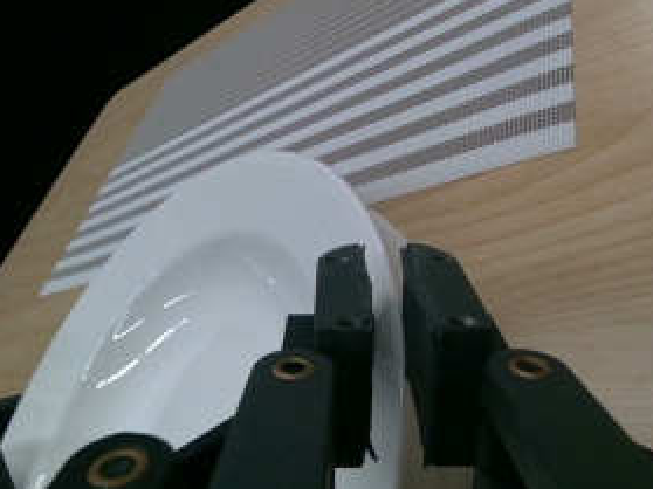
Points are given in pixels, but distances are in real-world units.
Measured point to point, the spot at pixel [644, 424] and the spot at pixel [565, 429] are 9 cm apart.
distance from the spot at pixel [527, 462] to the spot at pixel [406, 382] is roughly 3 cm
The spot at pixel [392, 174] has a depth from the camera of 25 cm.
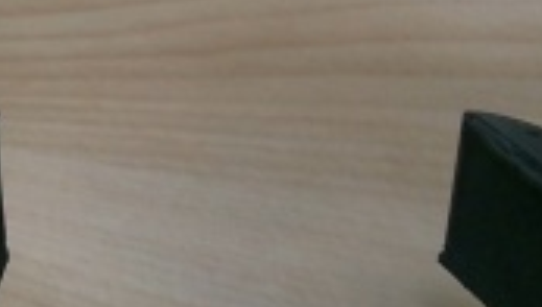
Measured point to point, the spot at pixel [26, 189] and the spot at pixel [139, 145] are 3 cm apart.
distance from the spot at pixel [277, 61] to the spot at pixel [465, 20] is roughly 4 cm
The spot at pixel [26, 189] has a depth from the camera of 15 cm.
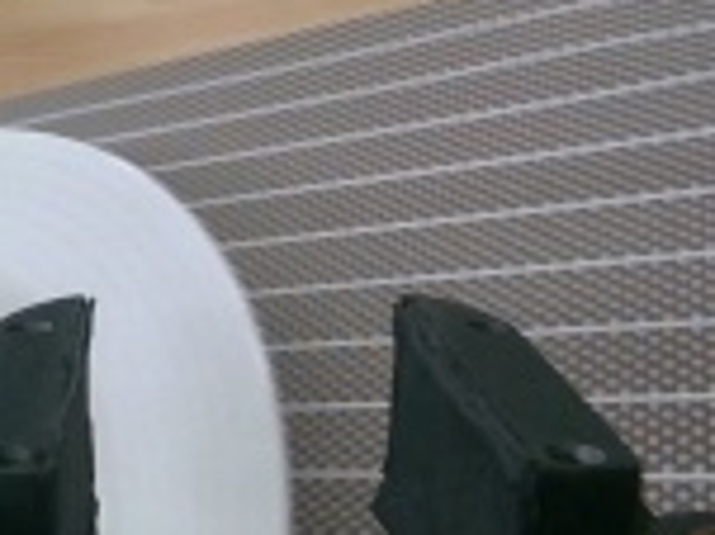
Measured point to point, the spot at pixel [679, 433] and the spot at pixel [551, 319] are 3 cm apart.
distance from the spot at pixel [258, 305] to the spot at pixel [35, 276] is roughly 4 cm
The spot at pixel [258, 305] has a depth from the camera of 19 cm.
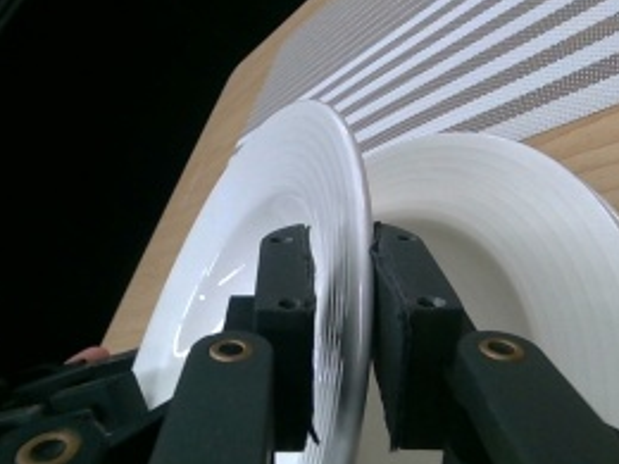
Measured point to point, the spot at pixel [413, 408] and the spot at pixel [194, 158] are 65 cm apart.
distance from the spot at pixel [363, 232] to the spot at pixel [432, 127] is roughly 20 cm
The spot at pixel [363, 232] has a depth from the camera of 10 cm.
